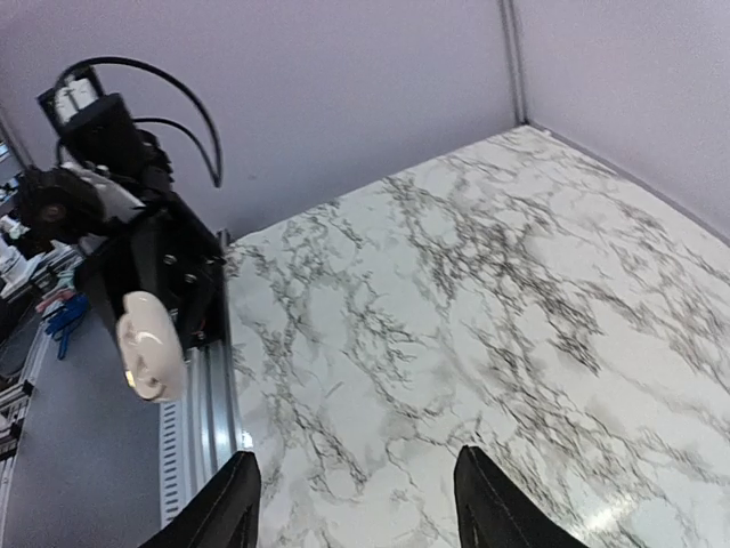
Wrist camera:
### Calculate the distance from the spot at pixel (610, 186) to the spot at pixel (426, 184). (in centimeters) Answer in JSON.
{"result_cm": 33.7}

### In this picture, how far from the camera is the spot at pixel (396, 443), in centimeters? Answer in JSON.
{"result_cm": 36.7}

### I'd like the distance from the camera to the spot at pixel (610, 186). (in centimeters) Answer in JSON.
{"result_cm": 55.6}

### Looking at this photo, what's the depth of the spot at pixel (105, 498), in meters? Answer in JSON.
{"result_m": 0.388}

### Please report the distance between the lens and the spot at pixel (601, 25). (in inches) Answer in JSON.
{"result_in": 19.0}

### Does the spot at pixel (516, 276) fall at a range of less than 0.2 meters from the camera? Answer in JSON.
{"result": false}

